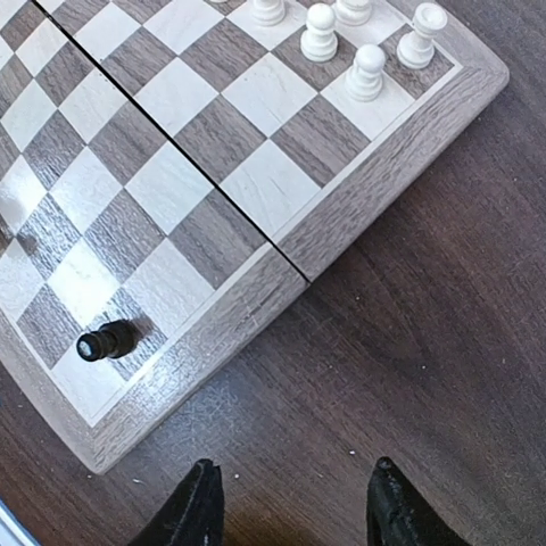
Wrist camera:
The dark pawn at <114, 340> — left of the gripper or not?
yes
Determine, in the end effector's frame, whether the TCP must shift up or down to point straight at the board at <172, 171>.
up
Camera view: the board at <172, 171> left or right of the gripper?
left
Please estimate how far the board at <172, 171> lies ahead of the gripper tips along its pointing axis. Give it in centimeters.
about 9.5 cm
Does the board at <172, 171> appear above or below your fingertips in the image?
above
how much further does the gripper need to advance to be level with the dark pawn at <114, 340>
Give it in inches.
about 2.2 in
